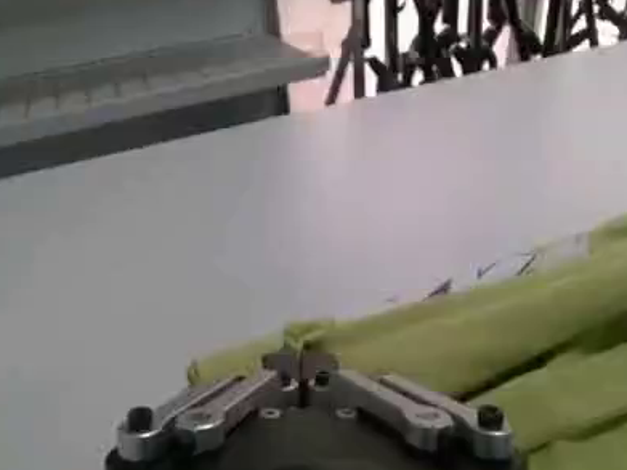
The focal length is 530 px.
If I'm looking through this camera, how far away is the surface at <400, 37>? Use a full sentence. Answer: The z-distance from the camera to the surface at <400, 37> is 133.4 cm.
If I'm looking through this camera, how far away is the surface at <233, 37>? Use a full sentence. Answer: The z-distance from the camera to the surface at <233, 37> is 131.3 cm.
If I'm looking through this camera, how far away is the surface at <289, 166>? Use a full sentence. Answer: The z-distance from the camera to the surface at <289, 166> is 46.9 cm.
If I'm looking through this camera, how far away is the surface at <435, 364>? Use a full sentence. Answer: The z-distance from the camera to the surface at <435, 364> is 23.0 cm.
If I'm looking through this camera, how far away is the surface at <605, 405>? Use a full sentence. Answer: The z-distance from the camera to the surface at <605, 405> is 22.3 cm.
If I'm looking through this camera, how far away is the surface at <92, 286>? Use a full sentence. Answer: The z-distance from the camera to the surface at <92, 286> is 32.7 cm.
